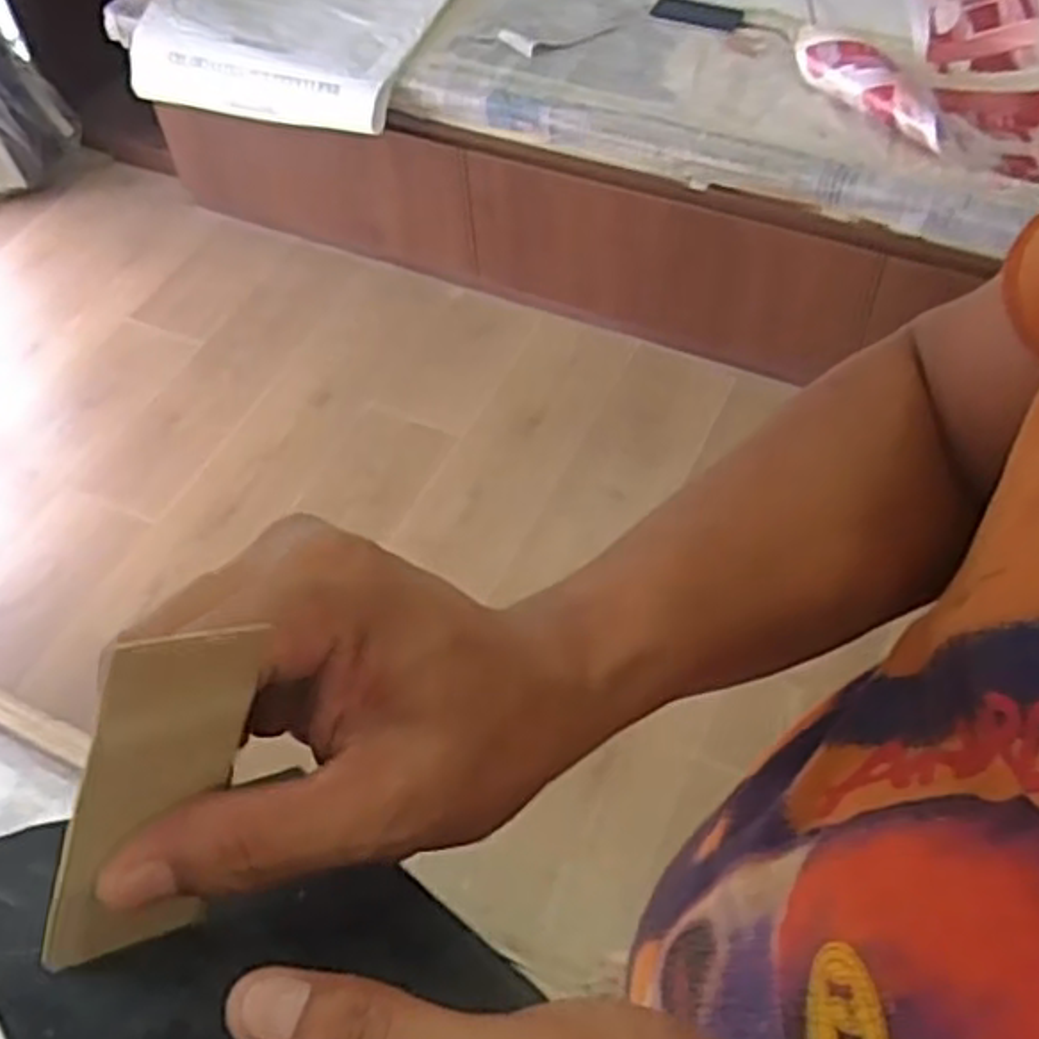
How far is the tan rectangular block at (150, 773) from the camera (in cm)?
23.2
